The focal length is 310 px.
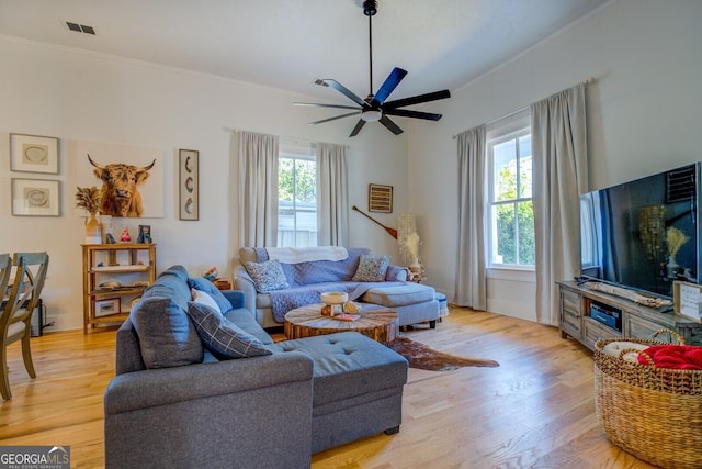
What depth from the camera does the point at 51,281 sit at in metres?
3.60

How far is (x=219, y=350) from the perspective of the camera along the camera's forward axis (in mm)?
1332

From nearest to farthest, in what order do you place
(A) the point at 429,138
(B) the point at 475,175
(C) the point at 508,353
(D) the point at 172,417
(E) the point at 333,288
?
(D) the point at 172,417 < (C) the point at 508,353 < (E) the point at 333,288 < (B) the point at 475,175 < (A) the point at 429,138

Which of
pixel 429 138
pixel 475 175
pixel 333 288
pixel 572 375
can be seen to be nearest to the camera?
pixel 572 375

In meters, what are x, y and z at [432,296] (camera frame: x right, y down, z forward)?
(0.97, 0.73, 3.74)

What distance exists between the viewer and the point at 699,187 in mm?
2039

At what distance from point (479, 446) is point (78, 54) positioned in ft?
17.8

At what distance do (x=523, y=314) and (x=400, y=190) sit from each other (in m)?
2.84

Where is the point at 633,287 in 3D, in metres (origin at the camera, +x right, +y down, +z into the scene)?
(2.29, 0.43, 2.55)

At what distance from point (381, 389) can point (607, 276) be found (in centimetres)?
254

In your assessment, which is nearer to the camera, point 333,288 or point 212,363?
point 212,363

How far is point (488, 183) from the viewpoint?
14.8 feet

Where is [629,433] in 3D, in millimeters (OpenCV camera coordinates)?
(1363, 973, 1542)

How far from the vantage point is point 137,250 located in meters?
3.92

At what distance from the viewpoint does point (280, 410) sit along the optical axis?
1.30 metres

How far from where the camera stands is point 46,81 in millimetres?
3584

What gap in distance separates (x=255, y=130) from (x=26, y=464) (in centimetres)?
407

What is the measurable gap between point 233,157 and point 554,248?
426 cm

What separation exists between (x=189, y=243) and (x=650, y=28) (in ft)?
17.7

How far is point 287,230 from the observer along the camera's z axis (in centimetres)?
479

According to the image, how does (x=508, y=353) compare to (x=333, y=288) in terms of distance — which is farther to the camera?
(x=333, y=288)

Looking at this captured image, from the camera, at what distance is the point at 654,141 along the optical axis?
278 centimetres
